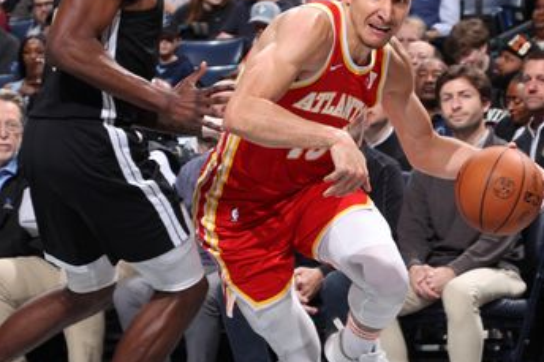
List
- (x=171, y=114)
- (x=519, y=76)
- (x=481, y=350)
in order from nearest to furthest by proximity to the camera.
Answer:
(x=171, y=114)
(x=481, y=350)
(x=519, y=76)

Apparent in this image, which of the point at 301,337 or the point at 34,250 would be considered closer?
the point at 301,337

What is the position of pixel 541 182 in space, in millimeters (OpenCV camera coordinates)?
(866, 5, 6112)

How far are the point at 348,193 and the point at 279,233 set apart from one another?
1.67 feet

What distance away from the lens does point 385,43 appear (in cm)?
564

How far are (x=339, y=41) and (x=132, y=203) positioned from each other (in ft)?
2.56

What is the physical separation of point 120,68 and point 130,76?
5 cm

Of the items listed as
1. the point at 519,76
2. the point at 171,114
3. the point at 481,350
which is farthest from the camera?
the point at 519,76

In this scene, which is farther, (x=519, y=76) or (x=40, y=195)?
(x=519, y=76)

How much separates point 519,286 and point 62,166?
10.1ft

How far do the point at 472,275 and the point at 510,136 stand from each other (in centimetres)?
133

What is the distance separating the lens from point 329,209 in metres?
5.84

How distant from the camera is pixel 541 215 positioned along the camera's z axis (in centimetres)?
822

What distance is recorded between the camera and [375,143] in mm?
8935

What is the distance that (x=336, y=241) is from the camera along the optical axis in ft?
18.9

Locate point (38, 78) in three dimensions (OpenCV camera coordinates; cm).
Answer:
(-137, -60, 1113)

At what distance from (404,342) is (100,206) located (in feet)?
9.67

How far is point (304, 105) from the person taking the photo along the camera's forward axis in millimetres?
5727

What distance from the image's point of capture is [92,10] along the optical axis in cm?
550

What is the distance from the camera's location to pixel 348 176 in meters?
5.26

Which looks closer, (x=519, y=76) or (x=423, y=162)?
(x=423, y=162)

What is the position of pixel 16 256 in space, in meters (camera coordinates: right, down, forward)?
(-1.19, 0.35, 8.89)

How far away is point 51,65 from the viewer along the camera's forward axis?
564 centimetres
